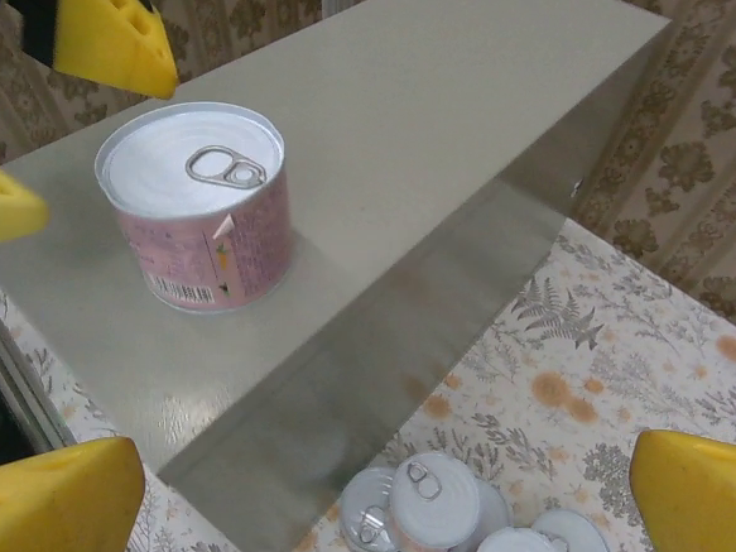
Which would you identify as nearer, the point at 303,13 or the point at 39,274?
the point at 39,274

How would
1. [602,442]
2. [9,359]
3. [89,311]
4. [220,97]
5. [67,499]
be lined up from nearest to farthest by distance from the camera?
1. [67,499]
2. [89,311]
3. [220,97]
4. [602,442]
5. [9,359]

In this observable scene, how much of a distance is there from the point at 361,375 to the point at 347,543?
0.844 ft

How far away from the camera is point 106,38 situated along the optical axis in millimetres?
225

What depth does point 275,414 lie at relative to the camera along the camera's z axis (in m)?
0.247

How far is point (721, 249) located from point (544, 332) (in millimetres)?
261

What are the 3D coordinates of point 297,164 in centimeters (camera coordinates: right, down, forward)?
(-4.2, -6.6, 29.5)

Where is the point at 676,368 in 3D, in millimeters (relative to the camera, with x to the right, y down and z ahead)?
(394, 118, 615)

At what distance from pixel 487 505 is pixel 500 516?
15 mm

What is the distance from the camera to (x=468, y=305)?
0.458 meters

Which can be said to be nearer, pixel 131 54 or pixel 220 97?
pixel 131 54

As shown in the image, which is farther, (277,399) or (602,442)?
(602,442)

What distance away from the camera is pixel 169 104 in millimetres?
322

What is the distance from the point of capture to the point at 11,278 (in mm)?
236

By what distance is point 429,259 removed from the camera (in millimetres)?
292

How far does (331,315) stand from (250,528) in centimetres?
18.8

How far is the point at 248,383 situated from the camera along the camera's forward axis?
210 mm

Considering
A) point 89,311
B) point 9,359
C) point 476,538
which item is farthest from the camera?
point 9,359

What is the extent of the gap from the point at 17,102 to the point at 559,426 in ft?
2.602

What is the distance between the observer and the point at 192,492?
8.77 inches

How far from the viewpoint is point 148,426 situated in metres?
0.197

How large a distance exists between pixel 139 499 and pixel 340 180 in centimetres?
21.8

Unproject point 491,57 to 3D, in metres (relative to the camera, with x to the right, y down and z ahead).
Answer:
(0.097, -0.171, 0.379)
